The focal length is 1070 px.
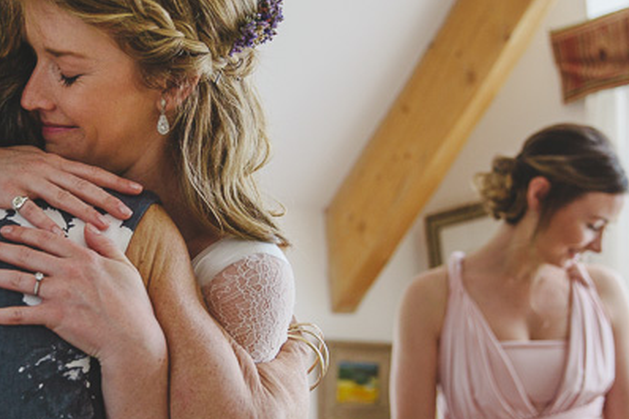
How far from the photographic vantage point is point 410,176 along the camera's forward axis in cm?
436

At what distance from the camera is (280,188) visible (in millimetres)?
4694

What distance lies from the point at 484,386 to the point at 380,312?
251 centimetres

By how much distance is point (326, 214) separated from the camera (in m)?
4.87

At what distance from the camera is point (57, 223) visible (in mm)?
887

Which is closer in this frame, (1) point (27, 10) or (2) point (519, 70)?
(1) point (27, 10)

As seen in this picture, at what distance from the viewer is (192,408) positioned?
0.87 m

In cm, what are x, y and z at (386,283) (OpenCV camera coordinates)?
(33, 34, 497)

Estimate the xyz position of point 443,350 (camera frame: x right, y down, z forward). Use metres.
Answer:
(0.30, 0.33, 2.51)

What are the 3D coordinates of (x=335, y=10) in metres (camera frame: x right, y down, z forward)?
(0.08, -0.74, 3.99)

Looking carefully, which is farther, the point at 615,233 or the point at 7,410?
the point at 615,233

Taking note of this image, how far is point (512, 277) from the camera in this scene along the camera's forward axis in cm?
256

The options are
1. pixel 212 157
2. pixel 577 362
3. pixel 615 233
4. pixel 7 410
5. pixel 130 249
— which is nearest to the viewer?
pixel 7 410

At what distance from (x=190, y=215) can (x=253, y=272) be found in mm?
112

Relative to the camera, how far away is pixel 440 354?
2.53 meters

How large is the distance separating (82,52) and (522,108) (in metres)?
3.78

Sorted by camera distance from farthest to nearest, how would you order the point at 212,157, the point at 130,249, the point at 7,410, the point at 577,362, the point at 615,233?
the point at 615,233 > the point at 577,362 > the point at 212,157 > the point at 130,249 > the point at 7,410

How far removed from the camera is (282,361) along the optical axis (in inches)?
40.8

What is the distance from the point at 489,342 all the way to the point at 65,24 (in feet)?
5.46

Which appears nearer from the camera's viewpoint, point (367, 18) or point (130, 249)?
point (130, 249)

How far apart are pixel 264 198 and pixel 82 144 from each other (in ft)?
0.78

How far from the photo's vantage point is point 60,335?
2.72 feet

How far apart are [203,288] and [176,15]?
26cm
